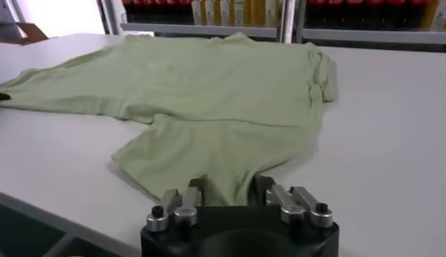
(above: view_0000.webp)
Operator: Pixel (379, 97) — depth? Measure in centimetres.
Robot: 34
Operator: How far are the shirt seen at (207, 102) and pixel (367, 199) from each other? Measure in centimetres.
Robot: 24
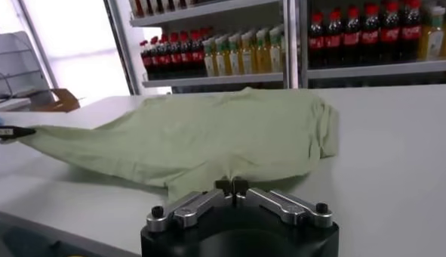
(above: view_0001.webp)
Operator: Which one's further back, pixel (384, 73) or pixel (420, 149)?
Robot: pixel (384, 73)
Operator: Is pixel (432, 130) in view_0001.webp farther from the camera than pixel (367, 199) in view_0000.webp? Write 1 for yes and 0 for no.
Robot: 1
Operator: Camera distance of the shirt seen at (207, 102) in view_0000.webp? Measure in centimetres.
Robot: 37
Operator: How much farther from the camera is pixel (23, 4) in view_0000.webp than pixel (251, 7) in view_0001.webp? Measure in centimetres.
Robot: 101
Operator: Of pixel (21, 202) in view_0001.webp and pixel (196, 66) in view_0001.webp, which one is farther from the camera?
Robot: pixel (196, 66) in view_0001.webp
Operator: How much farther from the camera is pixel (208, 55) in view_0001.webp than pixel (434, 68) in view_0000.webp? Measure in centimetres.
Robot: 94
